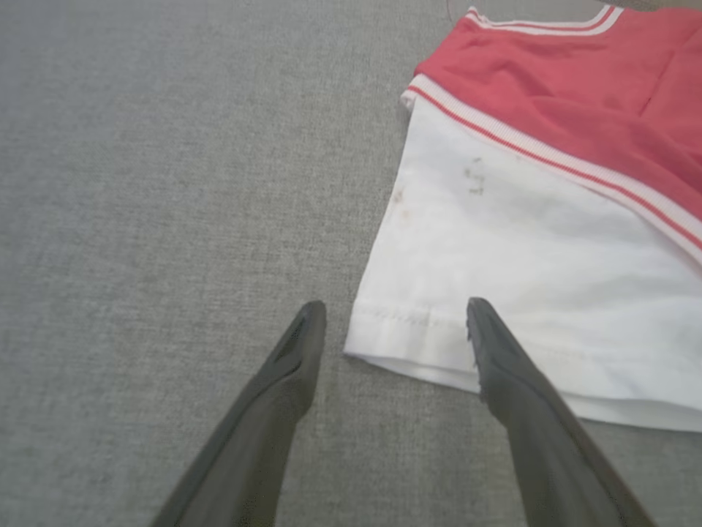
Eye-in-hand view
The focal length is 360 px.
Q: Distance of the surface at column 313, row 319 from the lens?
A) 9.7 cm B) 5.1 cm
A: A)
Q: Seen from the camera, which is farther off, the surface at column 572, row 285 or the surface at column 515, row 430?
A) the surface at column 515, row 430 B) the surface at column 572, row 285
A: B)
Q: i need the depth for the surface at column 445, row 150
A) 13.4 cm B) 3.8 cm C) 7.2 cm
A: A)
